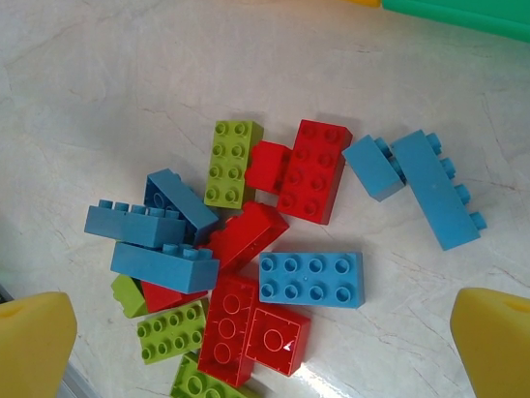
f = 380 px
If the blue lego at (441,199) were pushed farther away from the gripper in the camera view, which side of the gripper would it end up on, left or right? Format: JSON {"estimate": "right"}
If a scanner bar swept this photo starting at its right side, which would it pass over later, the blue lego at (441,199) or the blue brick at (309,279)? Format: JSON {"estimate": "the blue brick"}
